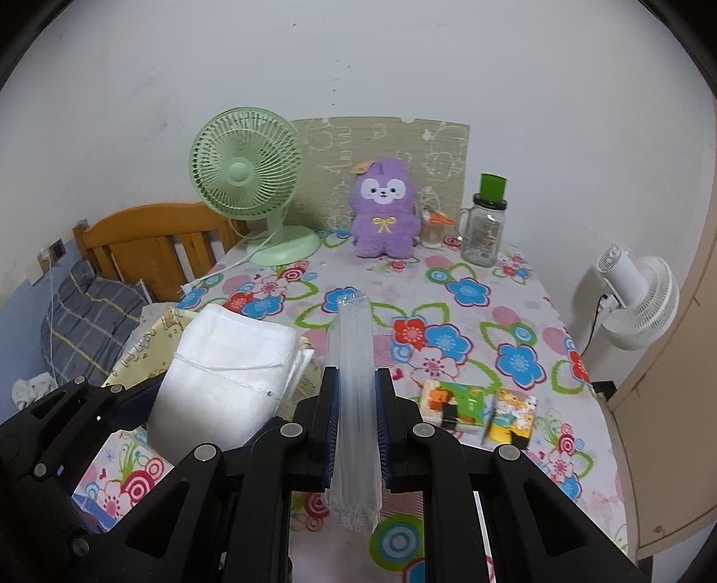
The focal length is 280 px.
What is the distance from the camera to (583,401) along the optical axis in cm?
26.6

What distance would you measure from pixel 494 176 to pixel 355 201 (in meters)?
0.290

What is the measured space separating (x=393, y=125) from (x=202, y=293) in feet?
1.759

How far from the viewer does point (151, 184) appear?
2.129 ft

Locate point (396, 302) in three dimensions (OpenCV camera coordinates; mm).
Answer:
(61, 17, 450)

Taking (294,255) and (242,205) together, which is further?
(294,255)

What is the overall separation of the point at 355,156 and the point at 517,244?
1.539ft

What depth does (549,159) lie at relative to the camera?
505 mm

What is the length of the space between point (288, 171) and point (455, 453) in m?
0.470

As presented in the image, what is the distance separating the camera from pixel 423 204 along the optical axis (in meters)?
0.635

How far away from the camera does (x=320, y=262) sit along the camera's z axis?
0.562 meters

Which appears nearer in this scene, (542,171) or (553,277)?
(542,171)

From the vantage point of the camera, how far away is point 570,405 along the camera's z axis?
0.265m

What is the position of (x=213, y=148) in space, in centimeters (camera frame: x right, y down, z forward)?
(-24.7, -24.9, 38.6)

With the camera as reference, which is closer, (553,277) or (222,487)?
(222,487)

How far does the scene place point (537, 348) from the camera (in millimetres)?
353

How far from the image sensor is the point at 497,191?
1.511 ft

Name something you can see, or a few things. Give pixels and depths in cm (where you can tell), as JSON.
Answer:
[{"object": "small cup", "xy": [433, 230], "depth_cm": 58.2}, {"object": "clear plastic package", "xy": [354, 381]}, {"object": "white fan", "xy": [638, 300]}, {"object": "purple plush toy", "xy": [385, 210], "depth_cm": 53.6}, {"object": "floral tablecloth", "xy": [449, 314], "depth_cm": 42.3}, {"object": "green desk fan", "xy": [250, 178], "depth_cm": 41.6}]
